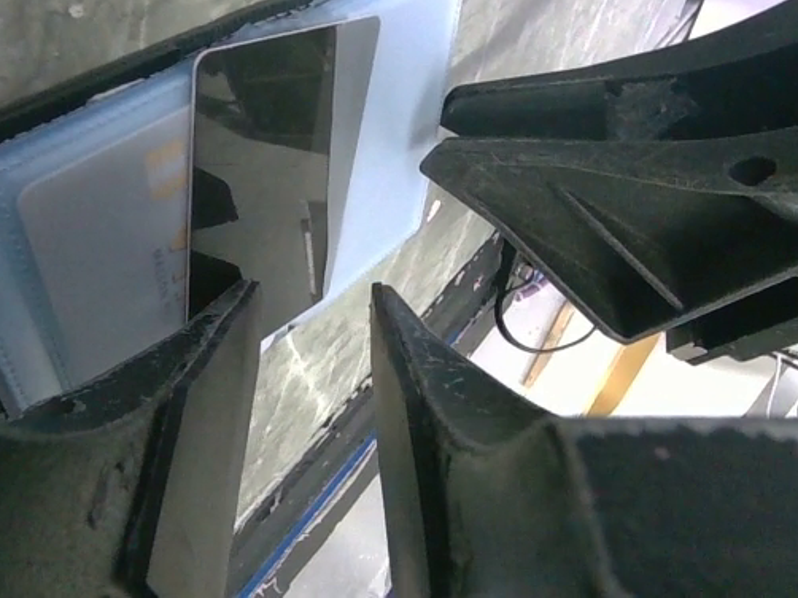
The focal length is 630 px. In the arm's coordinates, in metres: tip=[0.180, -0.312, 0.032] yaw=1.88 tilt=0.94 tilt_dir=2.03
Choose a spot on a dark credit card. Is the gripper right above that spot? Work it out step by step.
Dark credit card: pixel (278, 153)
Spot straight below the gripper: (280, 262)
Error right in the image ≈ 0.002 m
Error up in the image ≈ 0.033 m
Image right, in the arm's axes = (cos(yaw), sin(yaw)) = (cos(1.88), sin(1.88)) = (-0.304, 0.953)
Image up, in the arm's axes = (-sin(yaw), cos(yaw)) = (-0.953, -0.304)
Move = error right × image right + error up × image up = 0.002 × (-0.304, 0.953) + 0.033 × (-0.953, -0.304) = (-0.032, -0.008) m
Goal = tip + move = (0.180, -0.312) + (-0.032, -0.008) = (0.148, -0.320) m
Distance to move = √((-0.032)² + (-0.008)²) = 0.033 m
Lined up (within 0.02 m)? 0.033 ≥ 0.02, so no
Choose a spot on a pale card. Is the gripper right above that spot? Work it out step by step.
Pale card: pixel (94, 240)
Spot straight below the gripper: (280, 262)
Error right in the image ≈ -0.043 m
Error up in the image ≈ 0.041 m
Image right, in the arm's axes = (cos(yaw), sin(yaw)) = (cos(1.88), sin(1.88)) = (-0.304, 0.953)
Image up, in the arm's axes = (-sin(yaw), cos(yaw)) = (-0.953, -0.304)
Move = error right × image right + error up × image up = -0.043 × (-0.304, 0.953) + 0.041 × (-0.953, -0.304) = (-0.026, -0.053) m
Goal = tip + move = (0.180, -0.312) + (-0.026, -0.053) = (0.154, -0.365) m
Distance to move = √((-0.026)² + (-0.053)²) = 0.059 m
Lined up (within 0.02 m)? 0.059 ≥ 0.02, so no
